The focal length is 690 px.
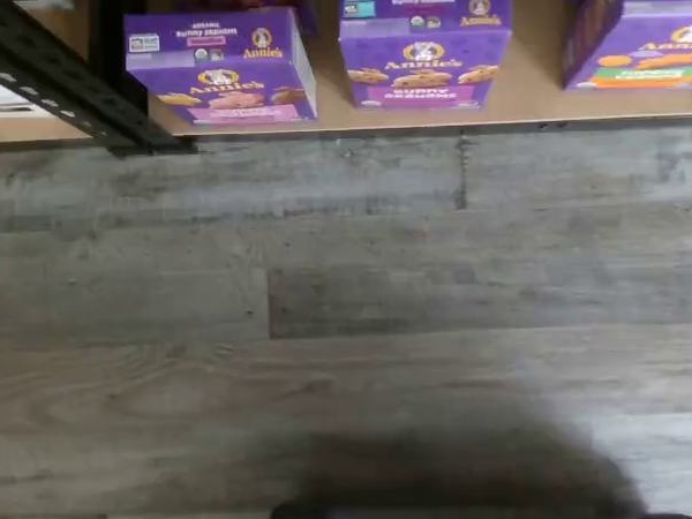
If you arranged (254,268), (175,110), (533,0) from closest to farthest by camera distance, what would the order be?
(175,110), (533,0), (254,268)

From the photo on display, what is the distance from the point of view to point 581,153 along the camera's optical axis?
0.814 metres

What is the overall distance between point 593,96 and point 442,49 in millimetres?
238

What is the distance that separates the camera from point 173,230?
33.29 inches

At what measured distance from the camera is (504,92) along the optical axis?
2.474 ft

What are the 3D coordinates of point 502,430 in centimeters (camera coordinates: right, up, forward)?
(17.8, -19.5, 78.6)

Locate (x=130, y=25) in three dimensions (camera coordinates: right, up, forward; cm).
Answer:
(-17.6, 19.1, 58.0)

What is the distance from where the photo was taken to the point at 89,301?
84.5 centimetres

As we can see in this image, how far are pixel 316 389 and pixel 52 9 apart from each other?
20.48 inches

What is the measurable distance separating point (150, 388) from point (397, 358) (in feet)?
0.968

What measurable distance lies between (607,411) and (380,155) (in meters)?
0.393

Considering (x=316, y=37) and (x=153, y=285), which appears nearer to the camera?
(x=316, y=37)

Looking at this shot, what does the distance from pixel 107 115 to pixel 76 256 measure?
0.706 ft

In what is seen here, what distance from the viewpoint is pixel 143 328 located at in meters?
0.837

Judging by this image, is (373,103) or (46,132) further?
(46,132)

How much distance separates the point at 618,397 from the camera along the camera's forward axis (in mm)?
780

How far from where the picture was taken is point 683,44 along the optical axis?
610mm

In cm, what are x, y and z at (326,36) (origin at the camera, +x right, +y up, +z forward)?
(-2.1, 24.7, 77.8)

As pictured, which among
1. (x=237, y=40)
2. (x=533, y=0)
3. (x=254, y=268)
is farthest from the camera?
(x=254, y=268)

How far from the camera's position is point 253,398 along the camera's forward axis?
2.685 feet

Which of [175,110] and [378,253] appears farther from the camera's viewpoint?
[378,253]

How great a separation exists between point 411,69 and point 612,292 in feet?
1.186

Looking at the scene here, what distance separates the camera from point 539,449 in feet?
2.562
